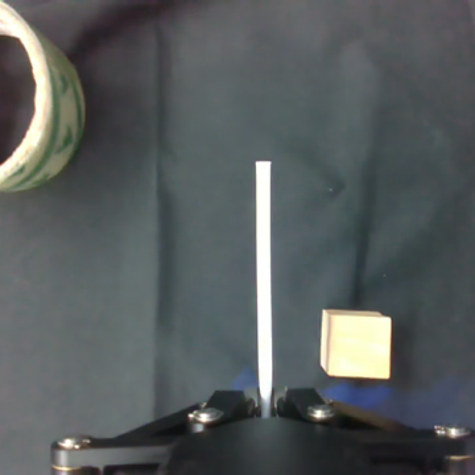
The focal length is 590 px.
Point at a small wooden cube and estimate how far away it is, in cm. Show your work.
Location: (355, 330)
Edges: (321, 343), (389, 345)
Apparent size = sqrt((389 - 321)^2 + (345 - 343)^2) = 68 px
True size ≈ 3.3 cm
Distance from the camera = focal length * true size / apparent size = 590 * 3.3 / 68 = 28.6 cm
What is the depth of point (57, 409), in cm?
30.8
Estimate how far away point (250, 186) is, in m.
0.318
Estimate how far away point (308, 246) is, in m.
0.318
